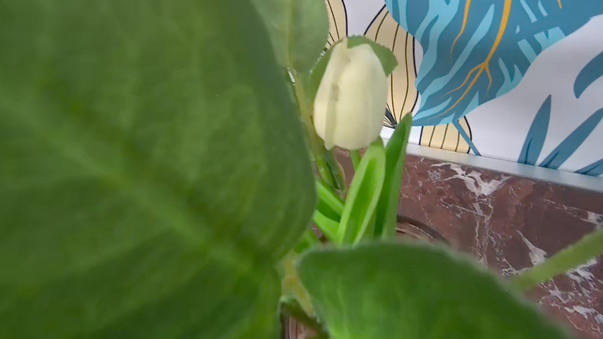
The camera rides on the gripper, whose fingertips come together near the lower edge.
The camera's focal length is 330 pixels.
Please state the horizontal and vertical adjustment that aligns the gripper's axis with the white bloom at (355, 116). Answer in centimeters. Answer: 0.5 to the right and 3.4 up
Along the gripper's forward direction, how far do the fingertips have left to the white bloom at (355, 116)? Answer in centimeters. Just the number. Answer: 5.8
